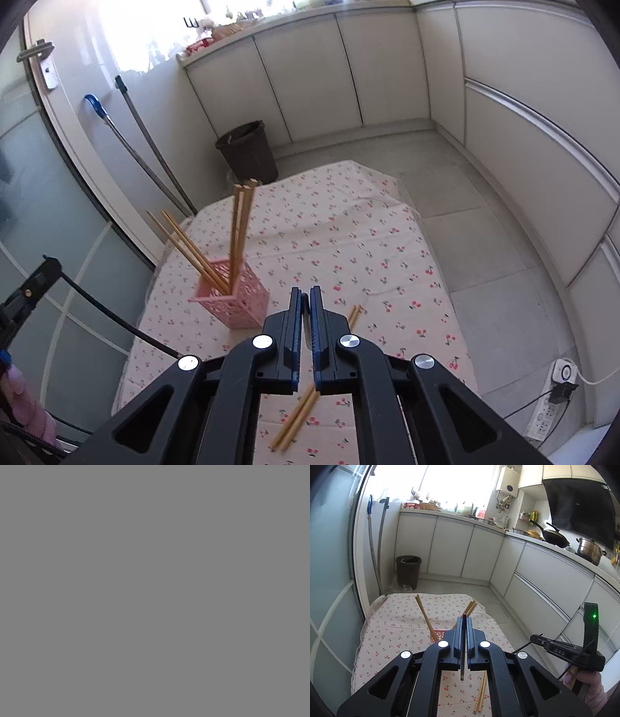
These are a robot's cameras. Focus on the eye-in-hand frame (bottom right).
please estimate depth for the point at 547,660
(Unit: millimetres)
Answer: ~619 millimetres
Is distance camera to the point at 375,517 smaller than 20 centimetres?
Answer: No
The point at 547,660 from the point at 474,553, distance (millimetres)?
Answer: ~1275 millimetres
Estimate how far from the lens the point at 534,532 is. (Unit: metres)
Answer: ~1.211 metres
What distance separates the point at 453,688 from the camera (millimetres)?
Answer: ~270 millimetres
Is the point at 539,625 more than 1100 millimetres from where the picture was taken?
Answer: No
